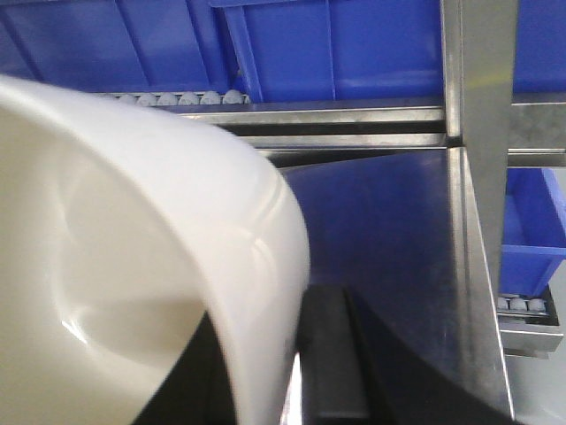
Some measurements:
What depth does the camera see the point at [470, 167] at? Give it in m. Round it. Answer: 0.51
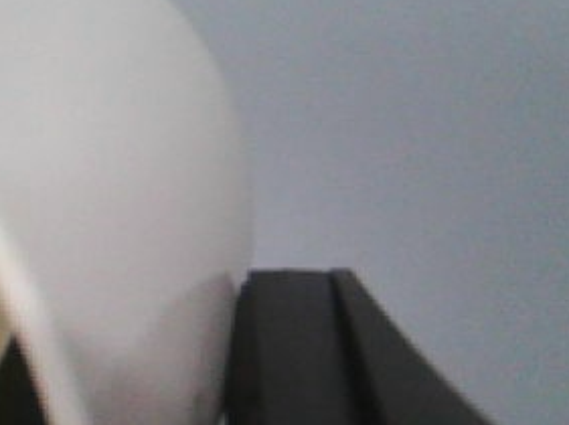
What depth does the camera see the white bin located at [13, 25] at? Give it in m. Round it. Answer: 0.09
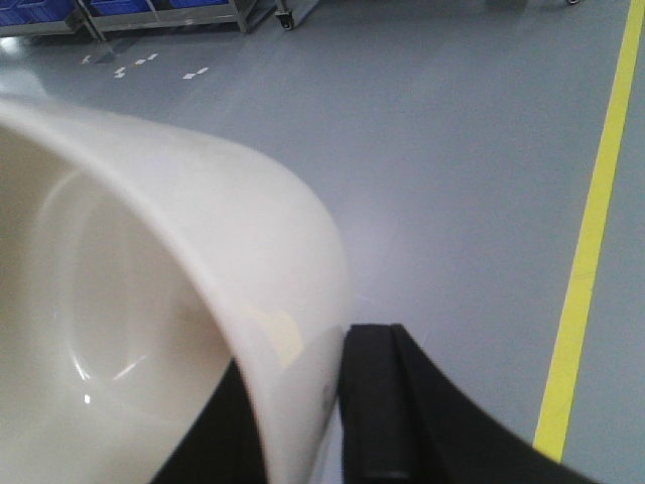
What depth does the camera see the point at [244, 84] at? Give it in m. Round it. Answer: 2.39
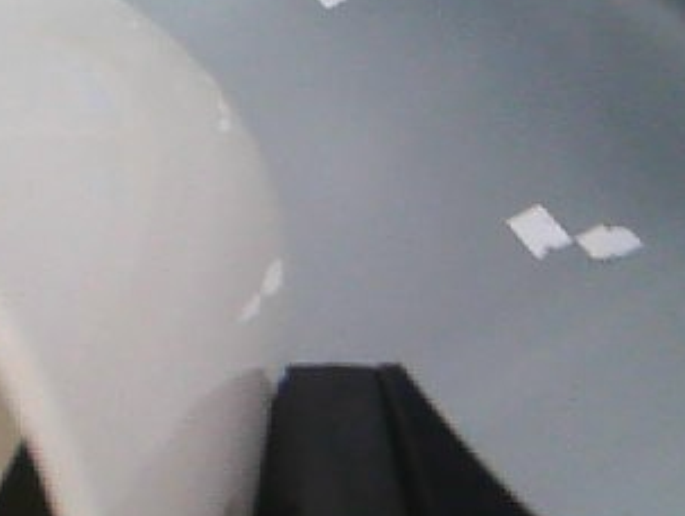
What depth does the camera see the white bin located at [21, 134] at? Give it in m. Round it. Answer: 0.10
